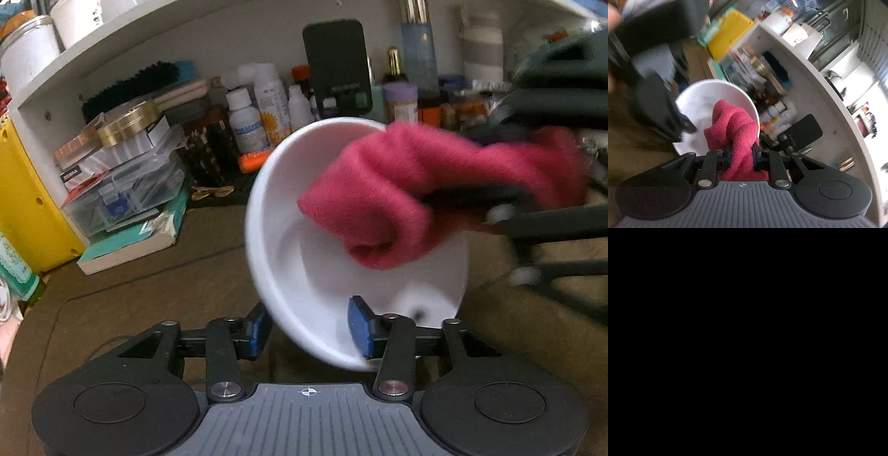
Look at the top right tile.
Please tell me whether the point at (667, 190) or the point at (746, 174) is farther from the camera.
The point at (746, 174)
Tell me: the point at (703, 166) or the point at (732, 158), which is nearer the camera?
The point at (703, 166)
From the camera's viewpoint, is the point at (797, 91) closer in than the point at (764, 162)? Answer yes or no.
No
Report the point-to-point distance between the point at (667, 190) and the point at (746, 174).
2.3 in
